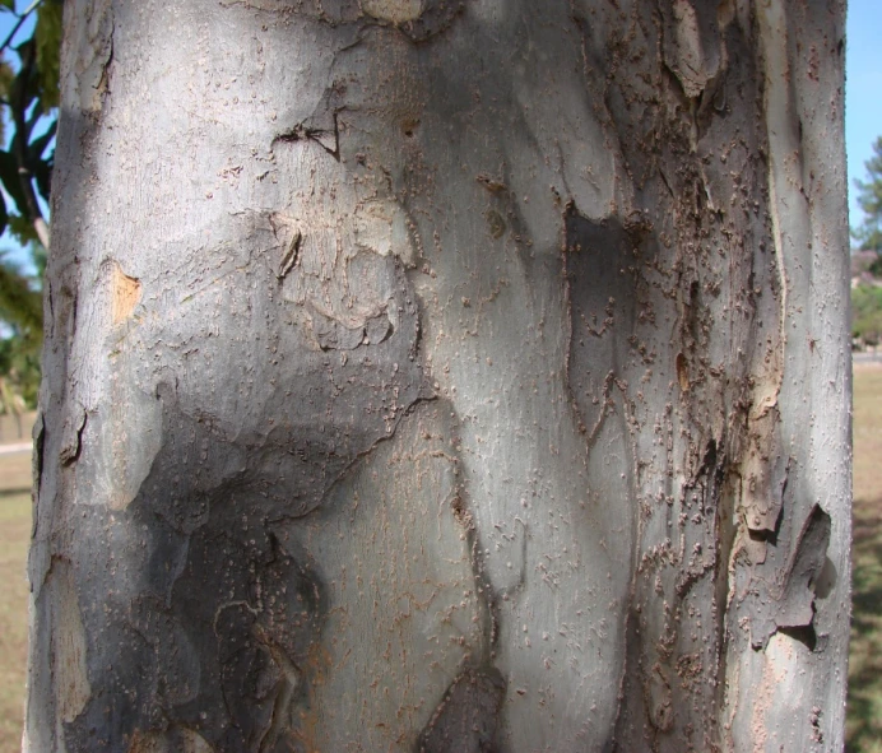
wondering how long the curled bark flake at (794, 585) is
A rough figure will do. -> About 0.07 meters.
